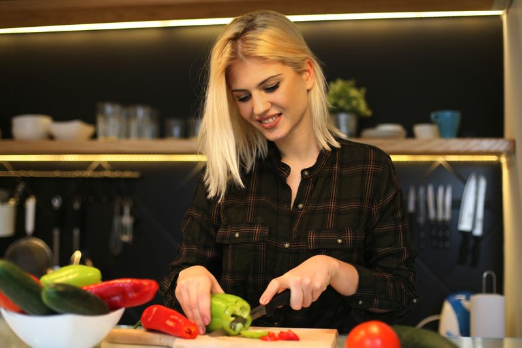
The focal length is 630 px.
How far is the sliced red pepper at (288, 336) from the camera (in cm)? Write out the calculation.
Opposite edges: (277, 336), (298, 336)
True size ~ 4.4 cm
Apparent size = 298 - 277 = 21 px
Depth = focal length * true size / apparent size = 630 * 4.4 / 21 = 132.0 cm
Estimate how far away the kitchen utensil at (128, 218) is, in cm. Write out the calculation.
Opposite edges: (128, 198), (127, 243)
True size ~ 23.9 cm
Apparent size = sqrt((128 - 127)**2 + (243 - 198)**2) = 45 px
Depth = focal length * true size / apparent size = 630 * 23.9 / 45 = 334.6 cm
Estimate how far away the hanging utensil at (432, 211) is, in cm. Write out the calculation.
Opposite edges: (430, 183), (434, 246)
True size ~ 30.9 cm
Apparent size = sqrt((434 - 430)**2 + (246 - 183)**2) = 63 px
Depth = focal length * true size / apparent size = 630 * 30.9 / 63 = 309.0 cm
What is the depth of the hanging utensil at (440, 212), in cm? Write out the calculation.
Opposite edges: (440, 184), (440, 247)
True size ~ 30.6 cm
Apparent size = 247 - 184 = 63 px
Depth = focal length * true size / apparent size = 630 * 30.6 / 63 = 306.0 cm
